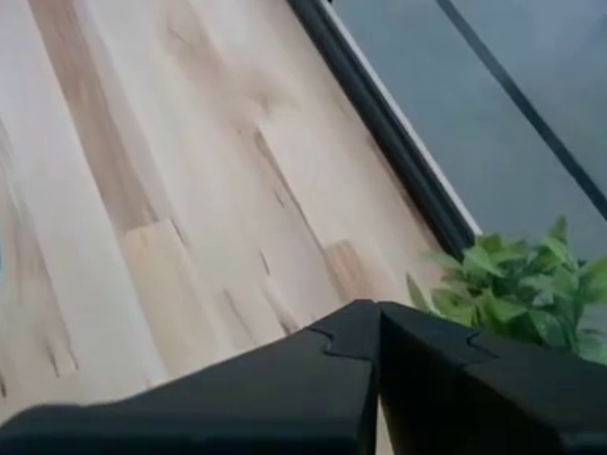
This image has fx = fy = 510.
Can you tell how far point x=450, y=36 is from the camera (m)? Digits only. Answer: 2.101
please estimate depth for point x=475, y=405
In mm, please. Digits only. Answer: 59
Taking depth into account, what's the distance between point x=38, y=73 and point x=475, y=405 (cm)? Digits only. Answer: 42.3
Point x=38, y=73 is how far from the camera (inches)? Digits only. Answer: 15.5
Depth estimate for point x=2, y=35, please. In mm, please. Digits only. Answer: 405
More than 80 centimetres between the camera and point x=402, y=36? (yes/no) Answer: Yes
